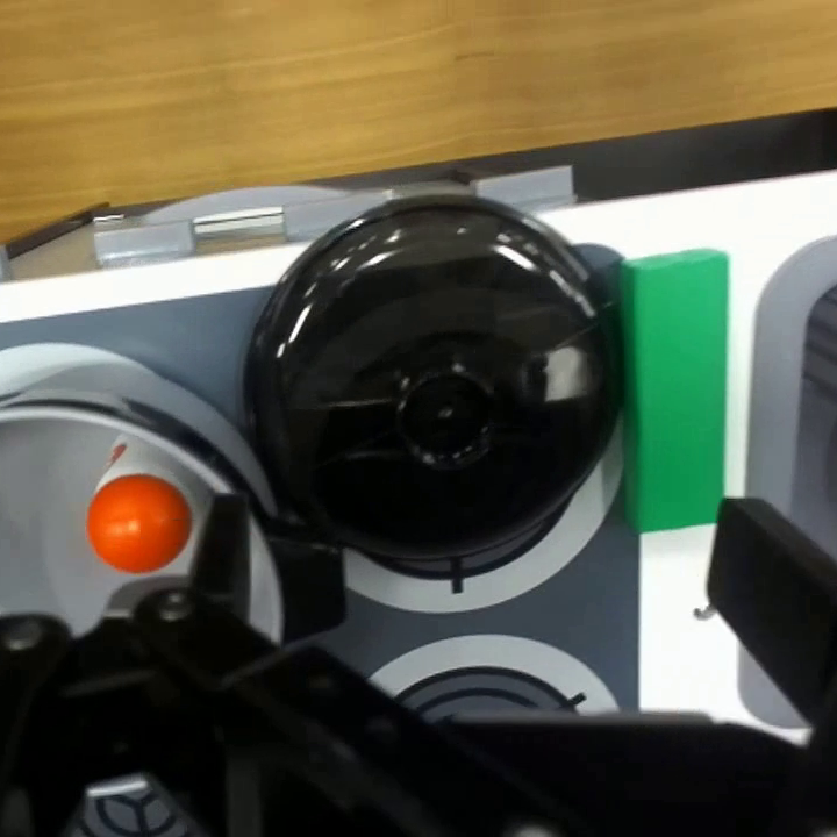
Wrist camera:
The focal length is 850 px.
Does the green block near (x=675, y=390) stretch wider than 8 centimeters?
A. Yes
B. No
B
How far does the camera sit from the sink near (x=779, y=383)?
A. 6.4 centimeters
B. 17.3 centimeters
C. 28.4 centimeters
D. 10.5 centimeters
C
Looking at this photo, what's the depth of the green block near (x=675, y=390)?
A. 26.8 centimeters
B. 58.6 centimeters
A
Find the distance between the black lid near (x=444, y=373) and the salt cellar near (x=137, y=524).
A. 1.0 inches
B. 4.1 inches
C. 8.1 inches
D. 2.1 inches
B
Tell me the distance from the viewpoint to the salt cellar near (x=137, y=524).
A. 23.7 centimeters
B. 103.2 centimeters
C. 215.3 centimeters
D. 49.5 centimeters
A
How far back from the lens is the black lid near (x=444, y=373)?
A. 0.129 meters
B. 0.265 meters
B
